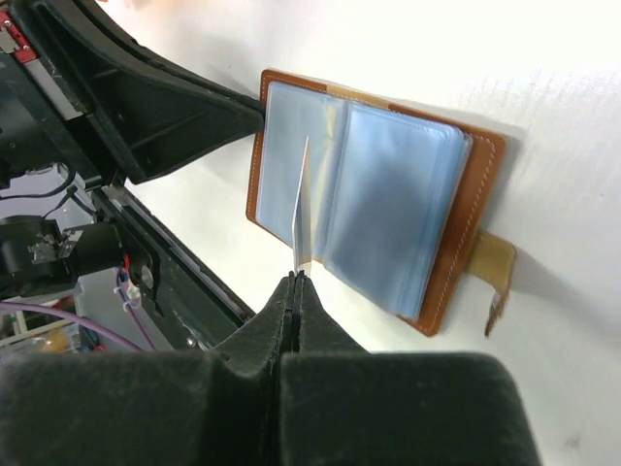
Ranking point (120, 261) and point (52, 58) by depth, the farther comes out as point (120, 261).
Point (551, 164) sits 142 mm from the camera.
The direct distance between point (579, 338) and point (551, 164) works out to 69 mm.
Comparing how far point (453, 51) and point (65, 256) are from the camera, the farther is point (65, 256).
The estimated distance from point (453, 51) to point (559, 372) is 141 mm.
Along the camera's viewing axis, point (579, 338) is 149 mm out.
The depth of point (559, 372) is 157 mm.
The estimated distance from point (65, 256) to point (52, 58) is 324 mm.
